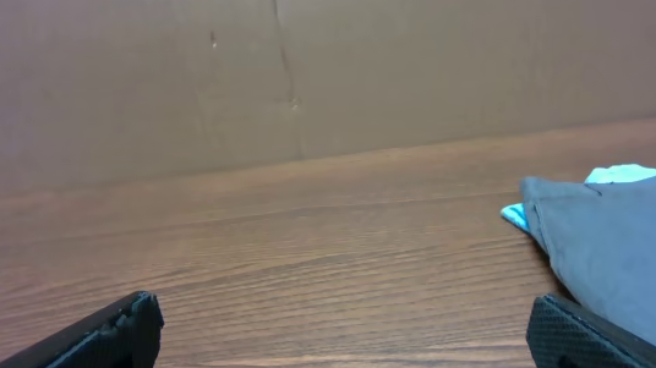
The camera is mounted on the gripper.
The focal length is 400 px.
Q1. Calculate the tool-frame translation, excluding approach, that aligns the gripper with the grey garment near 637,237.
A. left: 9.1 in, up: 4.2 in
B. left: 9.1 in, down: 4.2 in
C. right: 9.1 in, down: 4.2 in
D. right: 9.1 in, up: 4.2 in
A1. C

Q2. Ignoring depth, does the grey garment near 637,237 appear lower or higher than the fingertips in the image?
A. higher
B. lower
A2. A

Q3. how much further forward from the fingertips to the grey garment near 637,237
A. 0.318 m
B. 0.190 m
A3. B

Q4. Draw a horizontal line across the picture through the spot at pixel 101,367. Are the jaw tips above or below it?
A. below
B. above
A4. B

